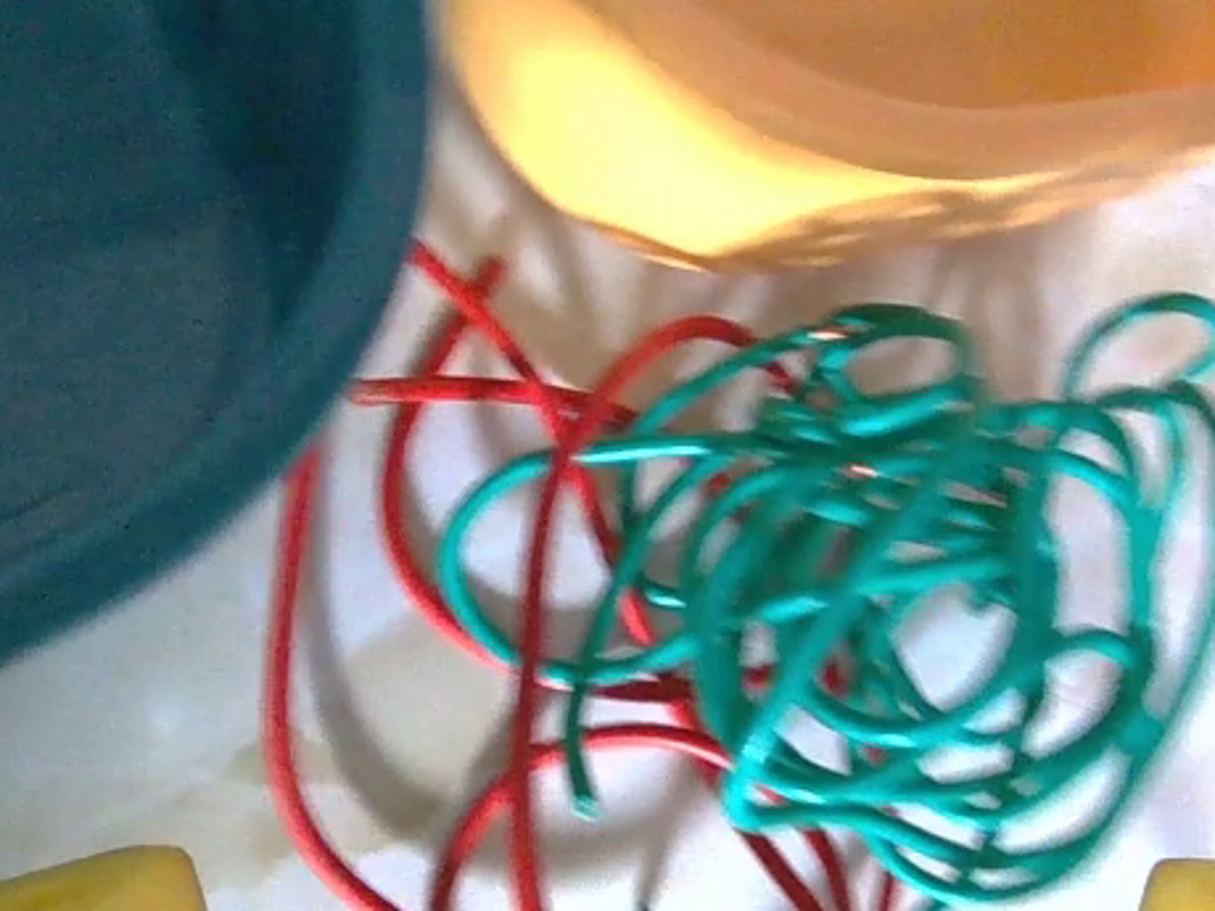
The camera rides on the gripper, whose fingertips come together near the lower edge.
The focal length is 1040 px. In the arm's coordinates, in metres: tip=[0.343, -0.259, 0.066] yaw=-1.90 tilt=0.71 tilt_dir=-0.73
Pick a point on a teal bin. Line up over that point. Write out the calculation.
Teal bin: at (130, 109)
Spot straight below the gripper: (546, 846)
Offset right in the picture ≈ -0.060 m
Offset up in the picture ≈ 0.095 m
Picture right, in the arm's axes = (cos(yaw), sin(yaw)) = (cos(-1.90), sin(-1.90)) = (-0.323, -0.946)
Picture up, in the arm's axes = (-sin(yaw), cos(yaw)) = (0.946, -0.323)
Move = offset right * picture right + offset up * picture up = -0.060 * (-0.323, -0.946) + 0.095 * (0.946, -0.323) = (0.109, 0.026) m
New position = tip + move = (0.343, -0.259) + (0.109, 0.026) = (0.452, -0.233) m
Distance to move = sqrt(0.109^2 + 0.026^2) = 0.112 m
Already lined up (within 0.02 m)? 0.112 >= 0.02, so no
